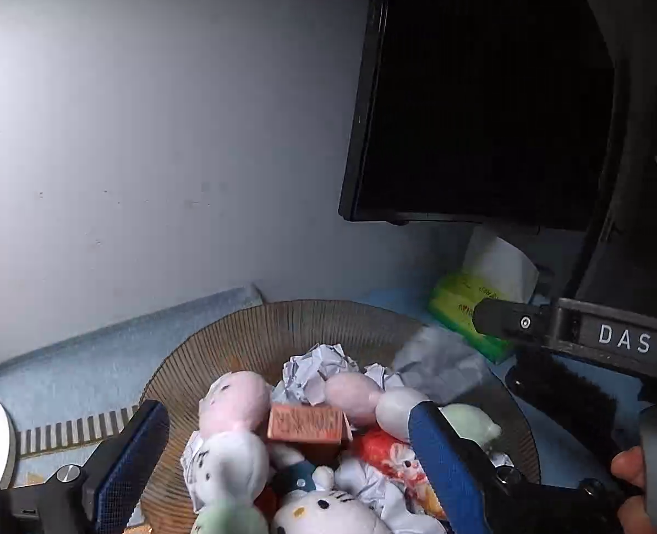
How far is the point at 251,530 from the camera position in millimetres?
110

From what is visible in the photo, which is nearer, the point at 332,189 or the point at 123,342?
the point at 123,342

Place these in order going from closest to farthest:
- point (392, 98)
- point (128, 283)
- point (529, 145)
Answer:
point (392, 98) < point (128, 283) < point (529, 145)

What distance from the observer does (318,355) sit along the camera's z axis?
250 millimetres

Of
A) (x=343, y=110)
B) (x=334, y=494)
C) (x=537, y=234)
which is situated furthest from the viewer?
(x=537, y=234)

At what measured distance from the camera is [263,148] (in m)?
0.30

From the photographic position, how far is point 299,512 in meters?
0.13

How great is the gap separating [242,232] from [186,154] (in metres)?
0.10

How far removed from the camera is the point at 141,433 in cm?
7.8

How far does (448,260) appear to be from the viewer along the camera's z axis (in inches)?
22.84

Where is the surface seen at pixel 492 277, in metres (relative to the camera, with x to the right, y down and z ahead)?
(0.234, 0.009, 0.442)

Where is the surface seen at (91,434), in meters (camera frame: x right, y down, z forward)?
(-0.188, 0.130, 0.197)

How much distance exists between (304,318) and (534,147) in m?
0.38

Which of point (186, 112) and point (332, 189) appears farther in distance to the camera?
point (332, 189)

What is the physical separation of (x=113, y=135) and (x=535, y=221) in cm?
57.0

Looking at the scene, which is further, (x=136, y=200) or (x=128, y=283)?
(x=128, y=283)

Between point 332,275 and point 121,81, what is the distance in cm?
32.2

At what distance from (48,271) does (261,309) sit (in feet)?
0.65

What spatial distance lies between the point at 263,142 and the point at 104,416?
0.932 ft

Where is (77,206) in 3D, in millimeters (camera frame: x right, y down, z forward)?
(-201, -57, 218)

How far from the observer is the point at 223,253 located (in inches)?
12.78

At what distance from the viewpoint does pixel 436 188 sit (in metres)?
0.29

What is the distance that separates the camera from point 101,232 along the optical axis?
0.24 m
